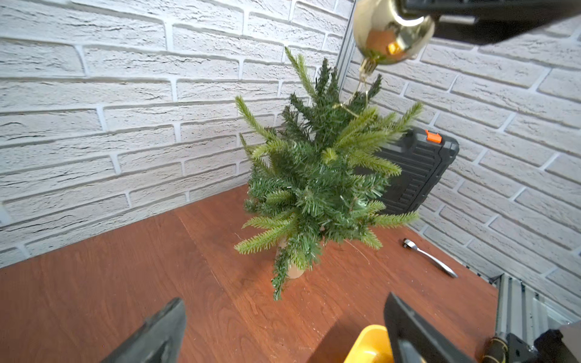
My fingers reach the satin gold bauble once I move 79 millimetres to the right, 114 millimetres up and 123 millimetres forward.
